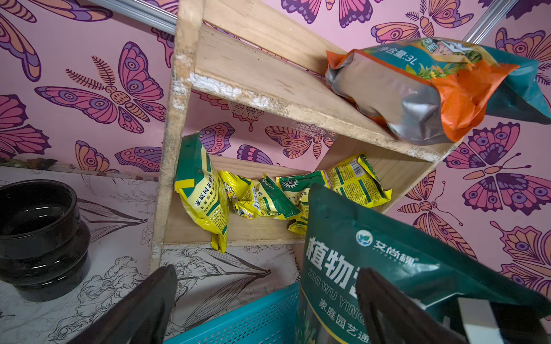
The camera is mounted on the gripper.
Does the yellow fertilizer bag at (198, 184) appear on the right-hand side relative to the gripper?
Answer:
no
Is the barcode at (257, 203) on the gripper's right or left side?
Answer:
left
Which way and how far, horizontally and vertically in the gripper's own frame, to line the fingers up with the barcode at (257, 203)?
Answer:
1.4cm to the left, 8.7cm down
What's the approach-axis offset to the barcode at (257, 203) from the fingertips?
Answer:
17.4cm
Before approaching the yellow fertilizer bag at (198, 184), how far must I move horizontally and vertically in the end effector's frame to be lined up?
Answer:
7.7cm to the left, 2.5cm down
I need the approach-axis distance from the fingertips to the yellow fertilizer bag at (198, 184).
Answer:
12.5cm
